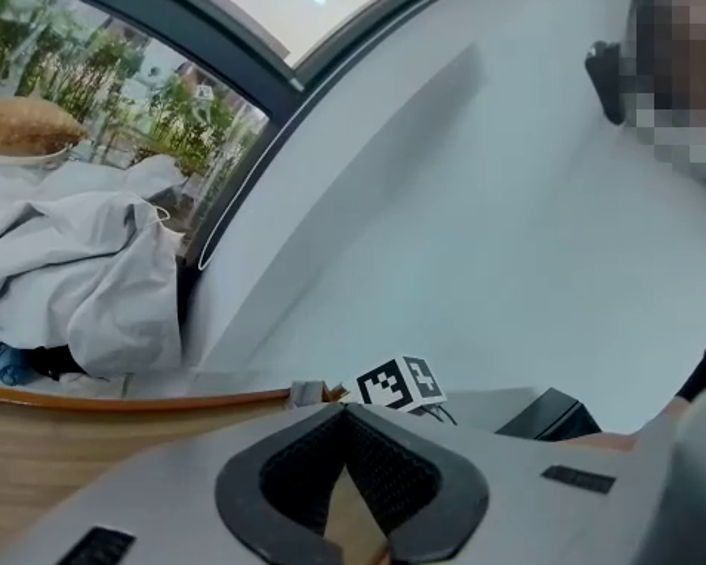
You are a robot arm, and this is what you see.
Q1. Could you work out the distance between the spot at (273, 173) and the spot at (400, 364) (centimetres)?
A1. ~43.2 cm

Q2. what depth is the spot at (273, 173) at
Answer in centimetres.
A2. ~42.8 cm

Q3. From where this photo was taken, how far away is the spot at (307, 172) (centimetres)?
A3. ~36.6 cm

